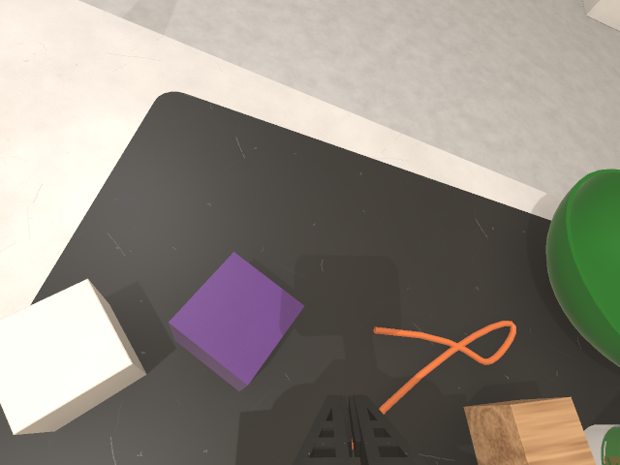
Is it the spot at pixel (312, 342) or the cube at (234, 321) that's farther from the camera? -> The spot at pixel (312, 342)
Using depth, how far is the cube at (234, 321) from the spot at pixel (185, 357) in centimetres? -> Roughly 4.8 centimetres
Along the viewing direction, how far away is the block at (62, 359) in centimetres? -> Roughly 13.8 centimetres
